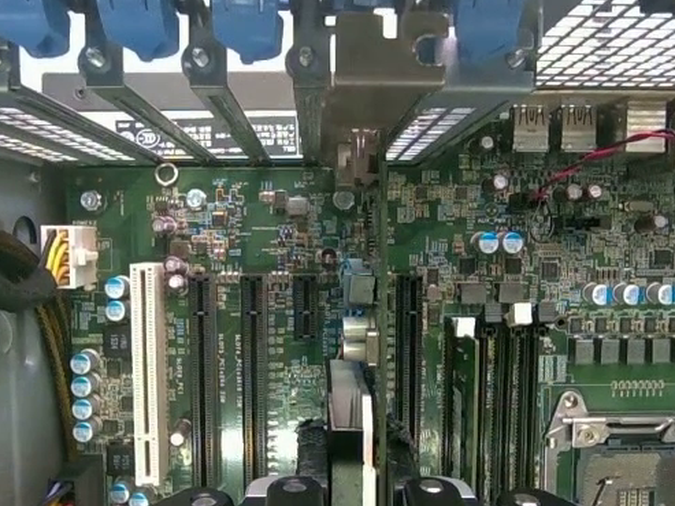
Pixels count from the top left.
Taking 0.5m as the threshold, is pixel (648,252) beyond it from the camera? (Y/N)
N
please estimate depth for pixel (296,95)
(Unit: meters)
Somewhere near 0.113m.
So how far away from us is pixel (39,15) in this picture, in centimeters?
The camera is 9.1cm from pixel (39,15).
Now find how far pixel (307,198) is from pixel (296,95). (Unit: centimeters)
They're about 10.2cm apart.
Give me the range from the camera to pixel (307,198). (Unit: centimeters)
About 21.4cm.
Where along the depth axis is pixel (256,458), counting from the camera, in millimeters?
I'd estimate 215mm.
